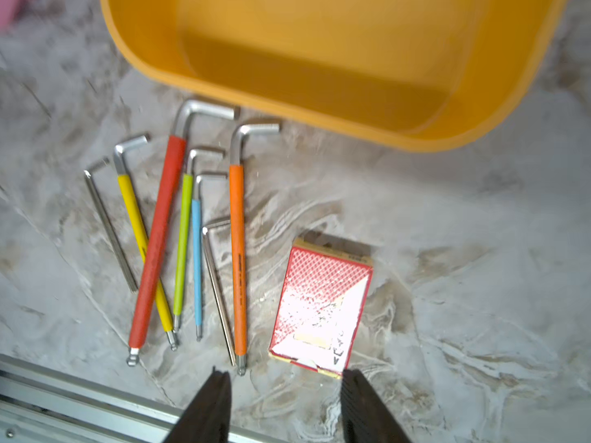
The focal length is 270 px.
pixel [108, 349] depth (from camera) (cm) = 27.3
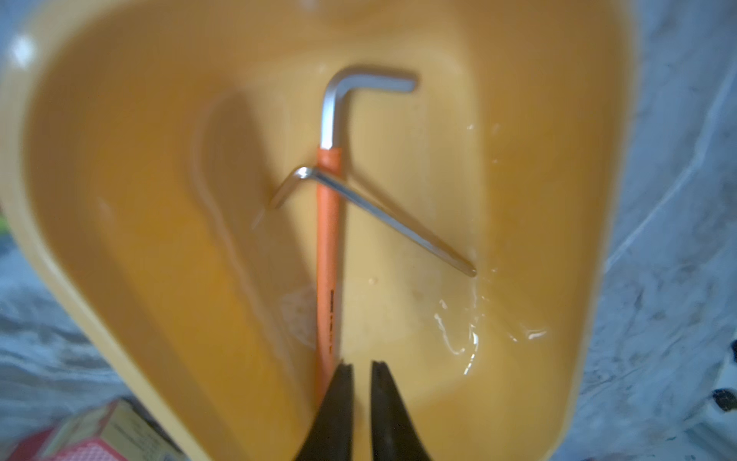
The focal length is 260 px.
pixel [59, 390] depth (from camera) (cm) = 14.0
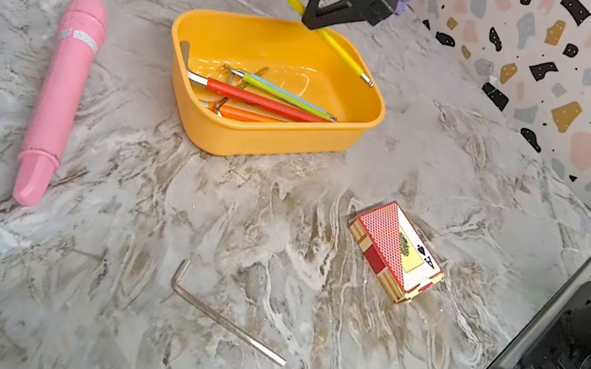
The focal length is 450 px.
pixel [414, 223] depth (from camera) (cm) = 54.6
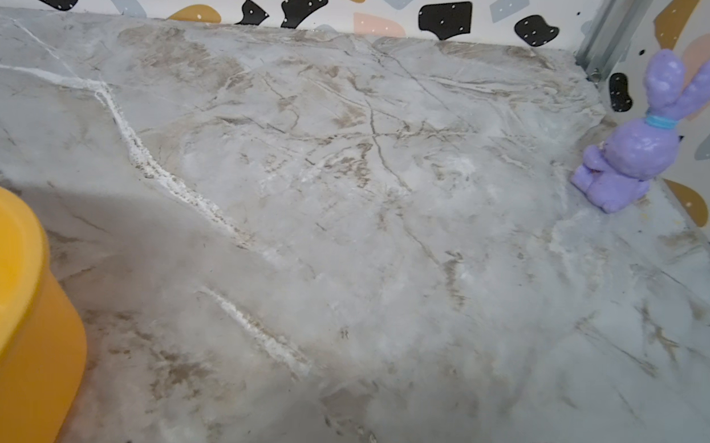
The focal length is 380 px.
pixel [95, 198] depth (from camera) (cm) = 22.2
